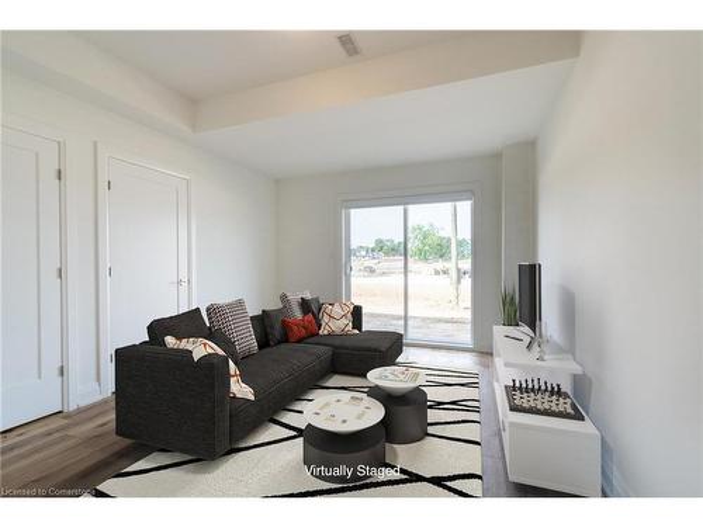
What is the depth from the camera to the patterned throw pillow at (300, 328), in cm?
327.9
